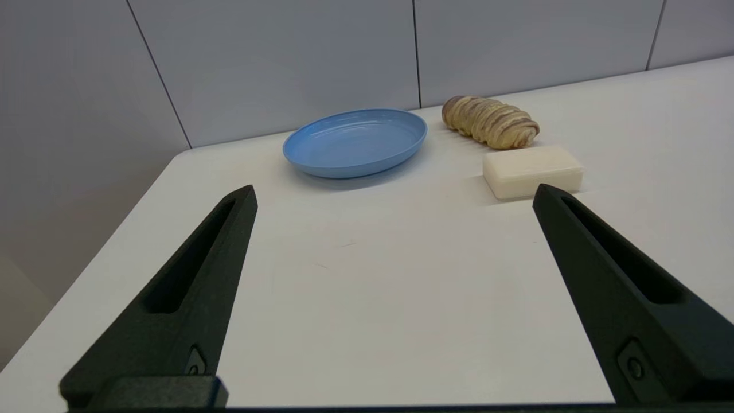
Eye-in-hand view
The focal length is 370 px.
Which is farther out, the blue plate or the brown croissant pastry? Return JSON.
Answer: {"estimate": "blue plate"}
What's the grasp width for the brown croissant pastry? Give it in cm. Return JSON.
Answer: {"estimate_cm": 5.6}
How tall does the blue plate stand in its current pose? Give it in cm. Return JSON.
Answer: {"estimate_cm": 2.8}
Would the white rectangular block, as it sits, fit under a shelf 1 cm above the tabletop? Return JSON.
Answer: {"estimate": false}
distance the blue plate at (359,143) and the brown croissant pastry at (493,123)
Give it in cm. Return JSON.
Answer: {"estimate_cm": 19.0}
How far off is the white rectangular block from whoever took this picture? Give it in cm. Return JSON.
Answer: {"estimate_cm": 36.8}
